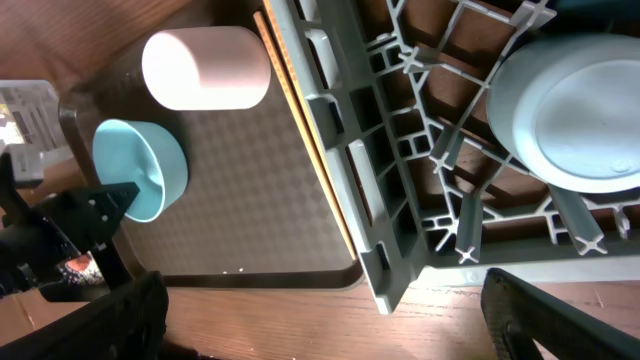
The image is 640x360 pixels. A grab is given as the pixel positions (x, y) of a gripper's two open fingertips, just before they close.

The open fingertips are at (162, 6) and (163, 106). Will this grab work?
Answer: No

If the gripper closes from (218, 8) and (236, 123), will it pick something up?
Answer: No

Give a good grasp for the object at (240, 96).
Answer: [[194, 12], [210, 122]]

